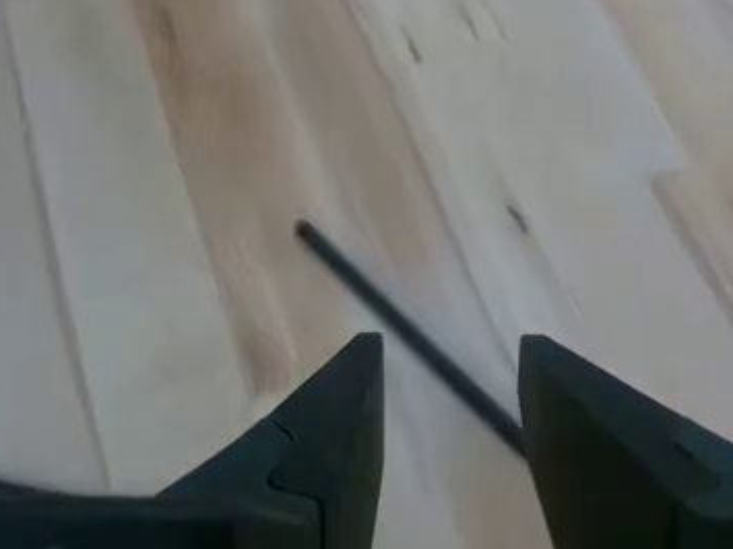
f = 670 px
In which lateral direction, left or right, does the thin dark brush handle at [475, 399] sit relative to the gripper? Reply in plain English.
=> For alignment with the thin dark brush handle at [475, 399], the direction of travel is right.
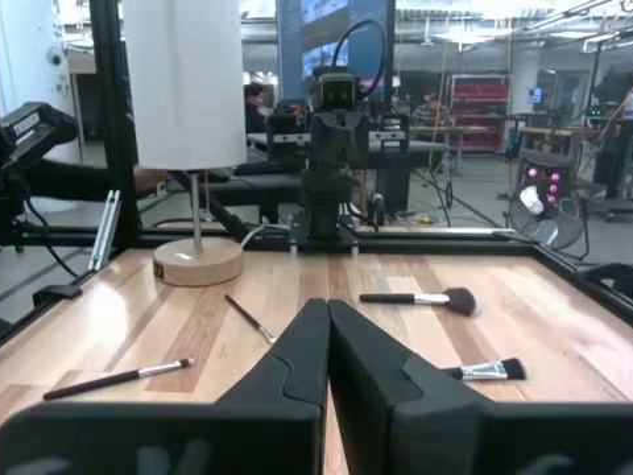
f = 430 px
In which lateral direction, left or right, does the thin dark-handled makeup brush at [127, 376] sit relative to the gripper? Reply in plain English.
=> For alignment with the thin dark-handled makeup brush at [127, 376], the direction of travel is left.
